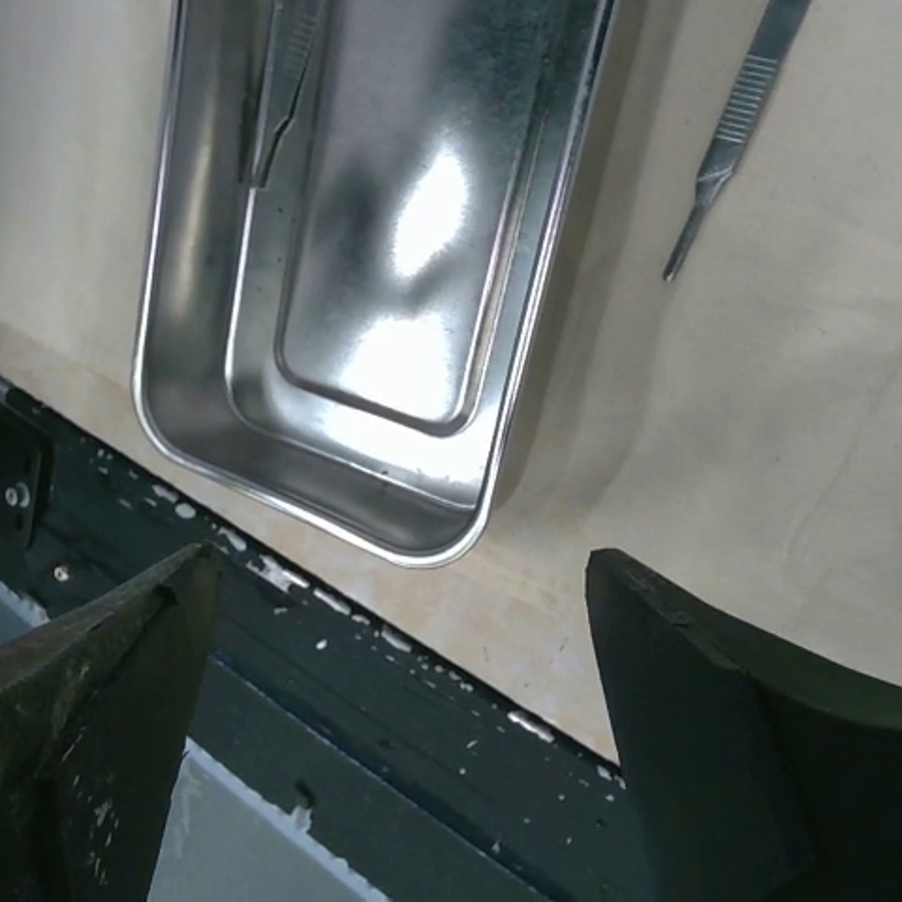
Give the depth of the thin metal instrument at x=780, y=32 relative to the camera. Approximately 203 millimetres.
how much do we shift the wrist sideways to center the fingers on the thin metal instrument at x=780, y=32 Should be 104 millimetres to the right.
